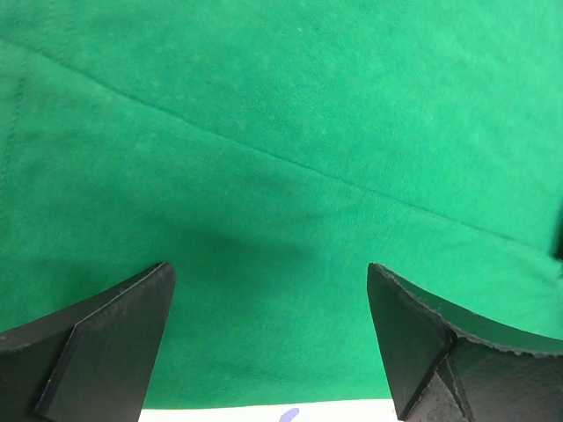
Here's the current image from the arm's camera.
how far the green cloth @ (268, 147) from gripper fingers
[metres] Reply in plain English.
Answer: Something like 0.056 m.
